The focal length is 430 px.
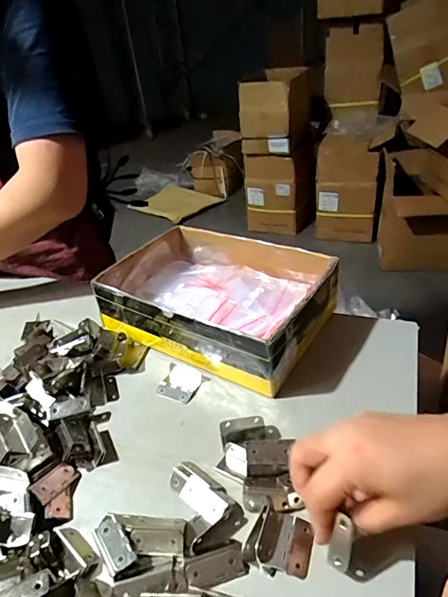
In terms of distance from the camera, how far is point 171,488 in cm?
36.8

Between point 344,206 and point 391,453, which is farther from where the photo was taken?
point 344,206

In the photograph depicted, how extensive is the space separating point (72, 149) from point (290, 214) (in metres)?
1.795

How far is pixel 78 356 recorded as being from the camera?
1.610 feet

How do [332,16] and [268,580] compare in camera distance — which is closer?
[268,580]

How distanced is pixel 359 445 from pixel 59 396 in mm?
306

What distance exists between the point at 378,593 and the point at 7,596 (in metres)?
0.243

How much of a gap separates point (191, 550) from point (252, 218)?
212.2 cm

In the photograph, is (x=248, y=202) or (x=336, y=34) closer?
(x=336, y=34)

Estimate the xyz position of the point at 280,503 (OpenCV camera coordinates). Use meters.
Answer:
(0.045, 0.163, 0.346)

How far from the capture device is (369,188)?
201.4 centimetres

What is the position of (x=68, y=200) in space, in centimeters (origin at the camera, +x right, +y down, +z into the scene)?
(-20.3, -12.8, 56.7)

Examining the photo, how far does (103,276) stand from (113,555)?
307 millimetres

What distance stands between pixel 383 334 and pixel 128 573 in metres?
0.333

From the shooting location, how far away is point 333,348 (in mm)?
557

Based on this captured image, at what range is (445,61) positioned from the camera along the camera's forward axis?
69.47 inches

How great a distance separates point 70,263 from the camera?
692 mm

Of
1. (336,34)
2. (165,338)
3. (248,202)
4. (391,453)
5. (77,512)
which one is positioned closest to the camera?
(391,453)

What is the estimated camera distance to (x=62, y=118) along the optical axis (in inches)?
21.19

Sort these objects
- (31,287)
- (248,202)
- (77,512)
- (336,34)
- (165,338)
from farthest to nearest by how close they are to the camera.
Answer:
(248,202)
(336,34)
(31,287)
(165,338)
(77,512)

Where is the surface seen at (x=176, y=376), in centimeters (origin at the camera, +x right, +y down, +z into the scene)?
(-5.2, 8.6, 47.8)

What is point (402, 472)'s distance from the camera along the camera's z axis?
0.264 meters

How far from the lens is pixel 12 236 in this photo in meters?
0.568
